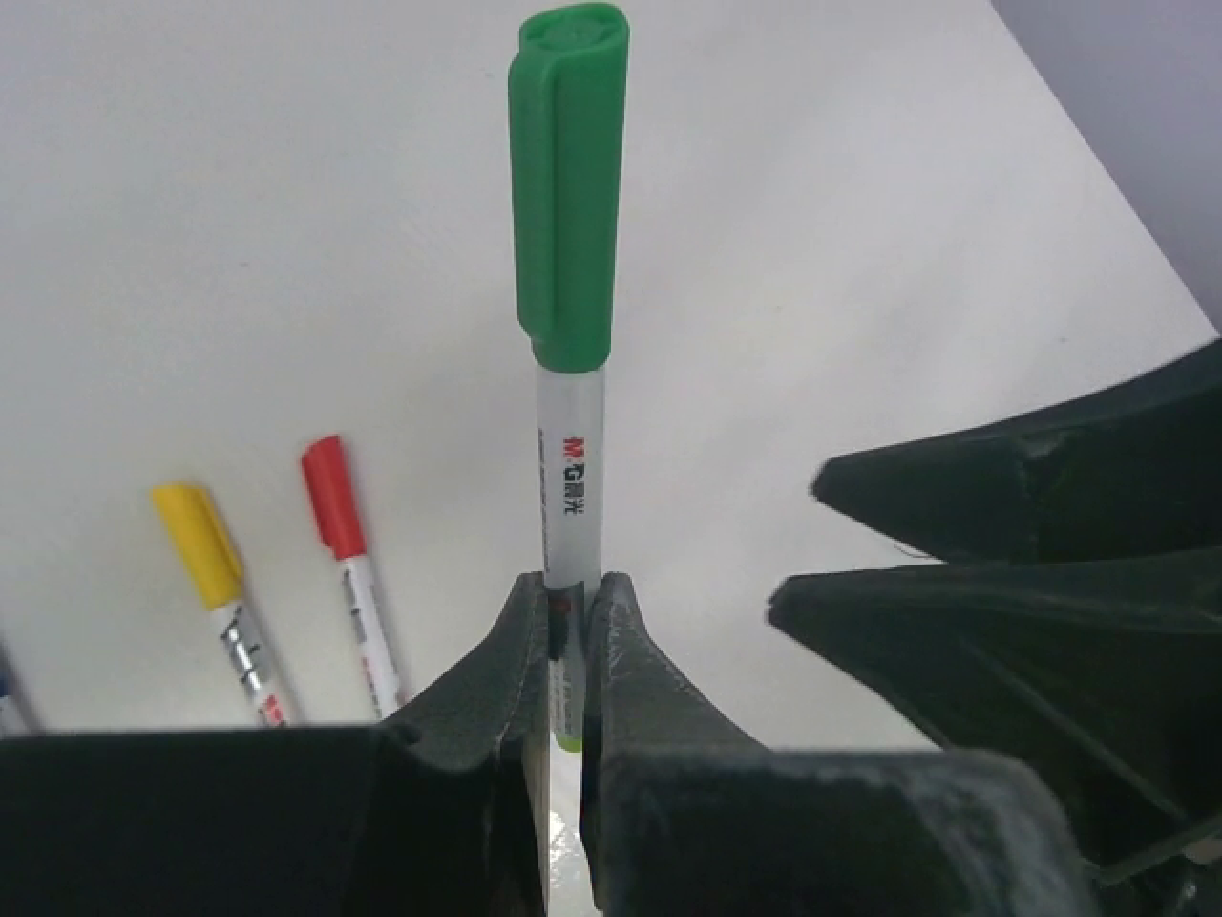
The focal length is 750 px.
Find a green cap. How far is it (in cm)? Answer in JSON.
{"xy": [569, 65], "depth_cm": 7.3}
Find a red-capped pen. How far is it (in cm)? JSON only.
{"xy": [325, 467], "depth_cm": 24.7}
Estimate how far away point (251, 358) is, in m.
0.253
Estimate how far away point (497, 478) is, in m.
0.280
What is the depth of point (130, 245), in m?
0.245
